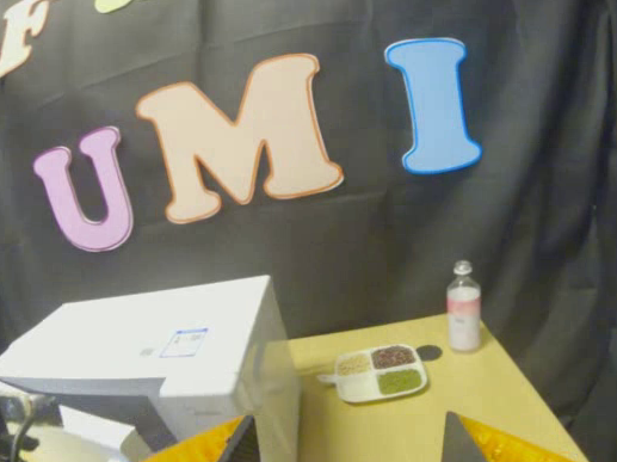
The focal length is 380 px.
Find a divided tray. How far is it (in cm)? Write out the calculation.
Pixel: (381, 371)
Edges: (331, 382), (424, 366)
Span in pixels = √((424 - 331)² + (382 - 366)²) = 94 px
Actual span ≈ 16.8 cm
Distance = focal length · actual span / span in pixels = 380 · 16.8 / 94 = 67.9 cm
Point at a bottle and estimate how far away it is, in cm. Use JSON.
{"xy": [464, 305], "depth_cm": 62.5}
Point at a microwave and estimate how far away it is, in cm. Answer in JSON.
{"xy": [158, 361], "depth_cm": 36.4}
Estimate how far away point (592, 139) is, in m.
0.63
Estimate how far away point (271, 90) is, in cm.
61.2
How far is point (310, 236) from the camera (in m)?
0.73
